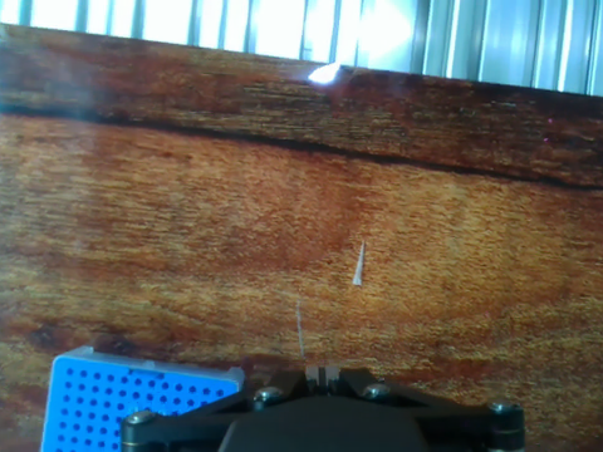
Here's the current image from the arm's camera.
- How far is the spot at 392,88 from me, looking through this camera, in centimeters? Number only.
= 41
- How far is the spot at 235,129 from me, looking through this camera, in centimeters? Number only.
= 41
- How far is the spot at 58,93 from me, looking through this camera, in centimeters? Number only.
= 41
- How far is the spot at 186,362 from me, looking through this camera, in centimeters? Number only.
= 41
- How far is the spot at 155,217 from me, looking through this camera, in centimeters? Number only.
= 41
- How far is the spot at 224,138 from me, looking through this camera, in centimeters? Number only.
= 41
